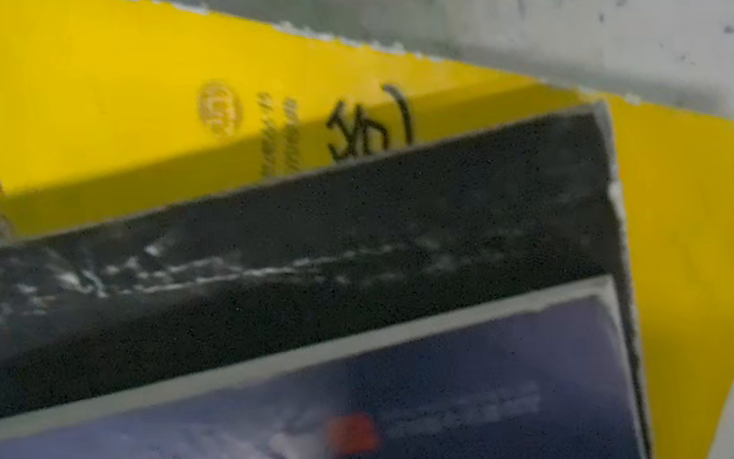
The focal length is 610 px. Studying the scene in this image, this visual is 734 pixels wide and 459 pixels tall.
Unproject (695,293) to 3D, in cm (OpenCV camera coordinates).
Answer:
(5.5, 1.0, 9.4)

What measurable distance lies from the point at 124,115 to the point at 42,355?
46 millimetres

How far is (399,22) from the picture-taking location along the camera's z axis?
13.6 centimetres

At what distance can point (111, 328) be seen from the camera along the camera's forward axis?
0.116m

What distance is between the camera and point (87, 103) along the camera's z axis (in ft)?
0.453

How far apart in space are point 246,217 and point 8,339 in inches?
2.03

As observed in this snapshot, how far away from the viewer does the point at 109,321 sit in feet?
0.380

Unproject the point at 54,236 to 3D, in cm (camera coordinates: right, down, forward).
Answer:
(-5.3, 0.3, 11.9)

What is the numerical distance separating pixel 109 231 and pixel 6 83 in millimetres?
47

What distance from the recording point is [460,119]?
11.1cm

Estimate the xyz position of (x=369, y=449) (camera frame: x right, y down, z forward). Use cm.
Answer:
(0.0, 2.8, 7.9)

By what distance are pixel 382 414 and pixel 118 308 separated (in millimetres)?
59

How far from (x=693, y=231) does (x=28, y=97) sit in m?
0.130

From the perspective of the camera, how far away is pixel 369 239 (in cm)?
10.1

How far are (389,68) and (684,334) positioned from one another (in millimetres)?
67

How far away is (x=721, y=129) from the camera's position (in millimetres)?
93

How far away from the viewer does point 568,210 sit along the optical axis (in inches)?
3.52

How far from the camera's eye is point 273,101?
0.124 m
